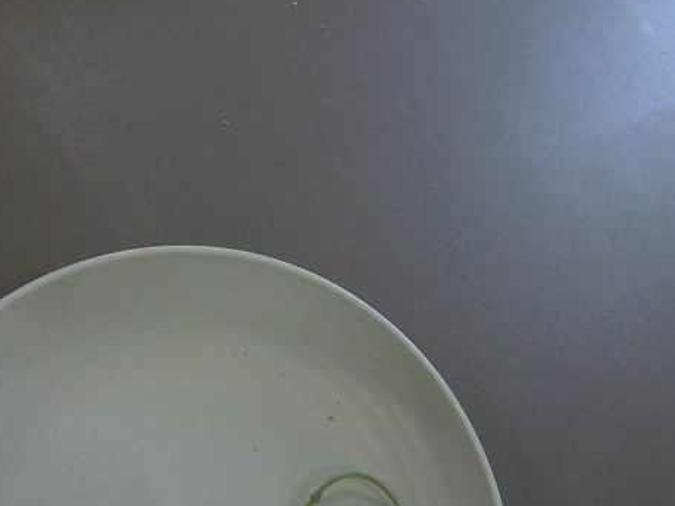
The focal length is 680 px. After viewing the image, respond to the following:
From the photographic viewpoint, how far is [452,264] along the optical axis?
31.1cm

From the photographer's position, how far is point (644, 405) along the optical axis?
0.312 meters

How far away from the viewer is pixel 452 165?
341mm

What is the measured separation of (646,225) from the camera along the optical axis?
37.0cm

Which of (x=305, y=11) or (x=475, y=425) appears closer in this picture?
(x=475, y=425)

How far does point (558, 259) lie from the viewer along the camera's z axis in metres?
0.336

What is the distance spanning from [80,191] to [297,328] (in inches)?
3.96

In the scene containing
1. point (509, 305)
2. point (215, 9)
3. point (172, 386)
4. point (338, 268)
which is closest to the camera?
point (172, 386)

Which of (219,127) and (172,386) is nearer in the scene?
(172,386)

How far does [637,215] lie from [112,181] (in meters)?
0.267

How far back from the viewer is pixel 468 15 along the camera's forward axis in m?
0.402

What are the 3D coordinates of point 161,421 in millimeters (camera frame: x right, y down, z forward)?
(-60, 57, 228)

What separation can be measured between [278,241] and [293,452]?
0.291 ft

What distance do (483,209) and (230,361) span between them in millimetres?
153

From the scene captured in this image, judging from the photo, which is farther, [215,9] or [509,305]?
[215,9]

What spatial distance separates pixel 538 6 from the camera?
0.431 metres

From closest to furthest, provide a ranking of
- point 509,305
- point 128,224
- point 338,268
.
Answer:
point 128,224 < point 338,268 < point 509,305

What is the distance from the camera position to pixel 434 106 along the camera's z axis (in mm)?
356

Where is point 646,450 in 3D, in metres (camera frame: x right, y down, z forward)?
(0.134, 0.086, 0.301)

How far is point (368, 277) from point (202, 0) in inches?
6.27

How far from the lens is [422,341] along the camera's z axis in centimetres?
28.6

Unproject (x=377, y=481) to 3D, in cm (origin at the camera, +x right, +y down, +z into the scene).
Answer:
(1.4, 8.2, 24.1)

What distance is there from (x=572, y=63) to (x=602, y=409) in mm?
212
